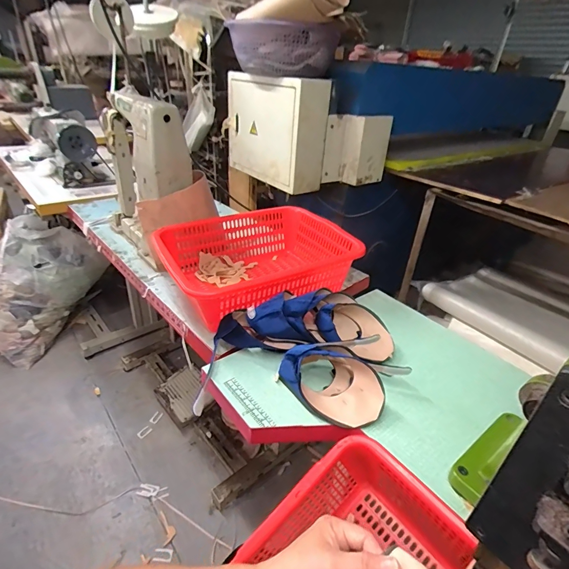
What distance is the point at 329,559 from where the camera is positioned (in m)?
0.297

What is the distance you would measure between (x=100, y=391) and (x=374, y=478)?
4.187ft

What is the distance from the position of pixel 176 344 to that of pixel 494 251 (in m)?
1.696

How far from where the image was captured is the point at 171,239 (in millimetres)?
861

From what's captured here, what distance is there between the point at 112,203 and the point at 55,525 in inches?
41.22

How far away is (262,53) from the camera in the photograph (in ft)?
3.755

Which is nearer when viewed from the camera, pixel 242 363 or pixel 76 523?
pixel 242 363

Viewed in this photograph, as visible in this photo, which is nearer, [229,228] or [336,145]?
[229,228]

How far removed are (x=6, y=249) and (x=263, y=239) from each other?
3.976 ft

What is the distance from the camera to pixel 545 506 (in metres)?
0.187

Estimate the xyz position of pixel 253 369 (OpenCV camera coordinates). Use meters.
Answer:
(-0.056, 0.153, 0.643)

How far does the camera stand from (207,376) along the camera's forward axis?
61.4 cm

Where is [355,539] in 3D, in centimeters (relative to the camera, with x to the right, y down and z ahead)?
(6.4, 23.1, 32.3)

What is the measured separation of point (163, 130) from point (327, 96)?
25.59 inches

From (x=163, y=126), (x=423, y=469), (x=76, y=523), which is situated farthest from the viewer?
(x=76, y=523)

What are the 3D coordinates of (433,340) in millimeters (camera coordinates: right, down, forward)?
(311, 117, 741)

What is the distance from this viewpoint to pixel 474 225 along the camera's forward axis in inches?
73.73

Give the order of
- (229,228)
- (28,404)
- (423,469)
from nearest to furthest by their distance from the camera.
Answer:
(423,469) → (229,228) → (28,404)

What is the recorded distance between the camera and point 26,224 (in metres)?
1.455

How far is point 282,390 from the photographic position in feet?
2.009

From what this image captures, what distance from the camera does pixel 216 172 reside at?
2.525 meters

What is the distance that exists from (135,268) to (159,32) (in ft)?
2.884

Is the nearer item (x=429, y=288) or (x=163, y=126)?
(x=163, y=126)
